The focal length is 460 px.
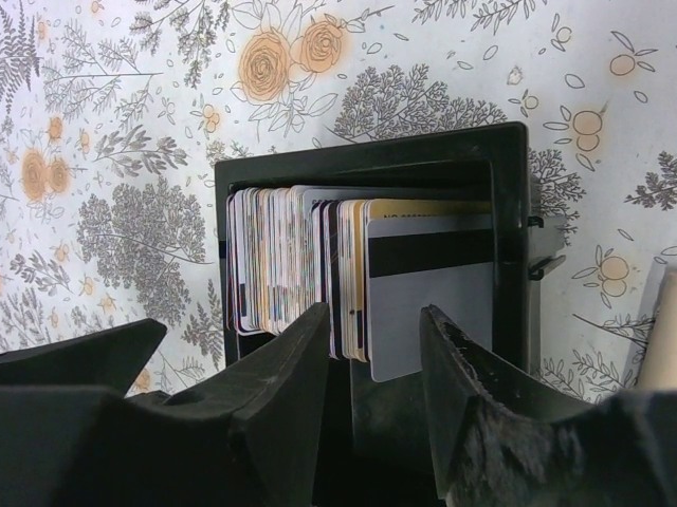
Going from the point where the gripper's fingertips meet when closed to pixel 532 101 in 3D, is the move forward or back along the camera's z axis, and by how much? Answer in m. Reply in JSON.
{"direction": "forward", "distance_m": 0.039}

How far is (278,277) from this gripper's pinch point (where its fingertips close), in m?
0.038

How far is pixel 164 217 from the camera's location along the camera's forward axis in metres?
0.329

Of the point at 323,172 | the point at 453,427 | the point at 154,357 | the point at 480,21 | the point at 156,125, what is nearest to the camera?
the point at 453,427

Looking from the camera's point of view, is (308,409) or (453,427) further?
(308,409)

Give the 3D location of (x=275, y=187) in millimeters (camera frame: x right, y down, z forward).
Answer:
(-23, -25, 175)

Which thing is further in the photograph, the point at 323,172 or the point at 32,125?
the point at 32,125

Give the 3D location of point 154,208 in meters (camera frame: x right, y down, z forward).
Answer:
(-0.129, -0.032, 0.334)

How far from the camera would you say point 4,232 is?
1.534ft

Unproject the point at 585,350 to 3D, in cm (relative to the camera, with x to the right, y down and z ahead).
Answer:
(10.4, 4.1, 18.3)

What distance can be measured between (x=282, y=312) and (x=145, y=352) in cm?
13.2

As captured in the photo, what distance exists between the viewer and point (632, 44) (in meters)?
0.166

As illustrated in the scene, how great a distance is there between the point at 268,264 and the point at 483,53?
132 mm

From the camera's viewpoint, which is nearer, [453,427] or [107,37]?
[453,427]

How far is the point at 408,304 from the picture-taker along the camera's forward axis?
142 millimetres

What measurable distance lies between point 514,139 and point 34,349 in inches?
9.93

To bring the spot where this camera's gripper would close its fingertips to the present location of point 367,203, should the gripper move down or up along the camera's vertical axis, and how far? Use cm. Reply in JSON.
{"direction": "up", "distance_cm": 3.5}

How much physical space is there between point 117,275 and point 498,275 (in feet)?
1.055

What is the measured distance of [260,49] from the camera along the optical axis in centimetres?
26.9

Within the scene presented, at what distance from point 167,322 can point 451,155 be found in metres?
0.270

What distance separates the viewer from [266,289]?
170mm

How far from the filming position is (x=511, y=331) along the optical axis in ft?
0.425

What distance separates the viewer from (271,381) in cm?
8.4

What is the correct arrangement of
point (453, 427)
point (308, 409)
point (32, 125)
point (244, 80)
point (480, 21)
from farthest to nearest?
point (32, 125), point (244, 80), point (480, 21), point (308, 409), point (453, 427)

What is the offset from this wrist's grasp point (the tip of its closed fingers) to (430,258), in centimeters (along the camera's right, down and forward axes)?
(1.7, -1.8, -0.5)

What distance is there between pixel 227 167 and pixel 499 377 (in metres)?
0.137

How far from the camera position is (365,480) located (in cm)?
22.2
